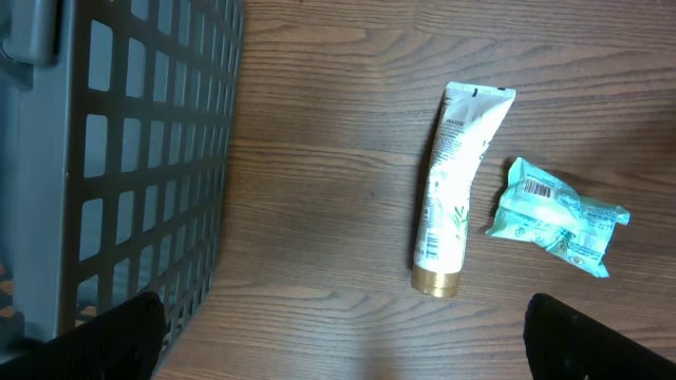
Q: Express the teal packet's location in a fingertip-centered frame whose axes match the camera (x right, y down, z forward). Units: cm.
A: (20.6, -0.6, 22.6)
